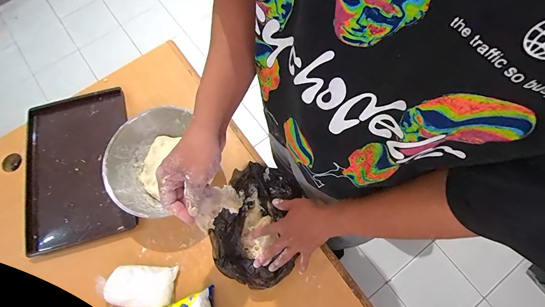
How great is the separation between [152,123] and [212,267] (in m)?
0.349

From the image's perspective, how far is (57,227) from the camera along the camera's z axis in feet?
1.932

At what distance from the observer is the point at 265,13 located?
25.9 cm

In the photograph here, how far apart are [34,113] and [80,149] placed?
0.500 feet

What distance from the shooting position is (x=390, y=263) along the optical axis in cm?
120.9

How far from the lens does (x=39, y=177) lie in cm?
61.0

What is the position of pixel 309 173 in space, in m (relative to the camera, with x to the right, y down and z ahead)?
(0.053, 0.028, 0.372)

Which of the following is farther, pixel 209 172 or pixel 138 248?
pixel 138 248

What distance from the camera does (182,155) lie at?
338 millimetres

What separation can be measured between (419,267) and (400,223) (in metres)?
1.094

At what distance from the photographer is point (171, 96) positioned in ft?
2.369

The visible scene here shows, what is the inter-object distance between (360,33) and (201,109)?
21.5 centimetres

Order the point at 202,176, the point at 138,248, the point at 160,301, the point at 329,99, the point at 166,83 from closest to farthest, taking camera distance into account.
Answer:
the point at 329,99, the point at 202,176, the point at 160,301, the point at 138,248, the point at 166,83

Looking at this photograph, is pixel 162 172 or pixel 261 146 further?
pixel 261 146

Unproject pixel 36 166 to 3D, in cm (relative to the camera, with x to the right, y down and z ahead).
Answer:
(-55.2, 3.1, 62.0)

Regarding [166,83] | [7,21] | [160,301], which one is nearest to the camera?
[160,301]

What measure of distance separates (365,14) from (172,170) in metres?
0.273

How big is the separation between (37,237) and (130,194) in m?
0.233

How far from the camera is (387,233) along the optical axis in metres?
0.358

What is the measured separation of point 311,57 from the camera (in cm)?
23.3

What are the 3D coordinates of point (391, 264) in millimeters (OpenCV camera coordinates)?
(541, 505, 1207)

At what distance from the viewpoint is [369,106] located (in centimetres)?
25.4

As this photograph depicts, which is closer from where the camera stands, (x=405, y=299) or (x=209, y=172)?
(x=209, y=172)
